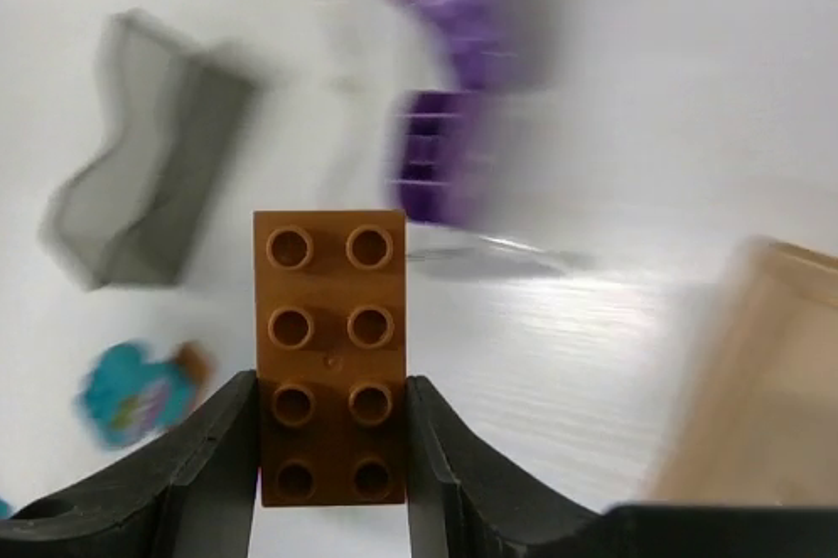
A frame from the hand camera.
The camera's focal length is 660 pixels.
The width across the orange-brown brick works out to 3.0 cm.
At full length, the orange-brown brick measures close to 6.0 cm.
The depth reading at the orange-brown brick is 13.4 cm.
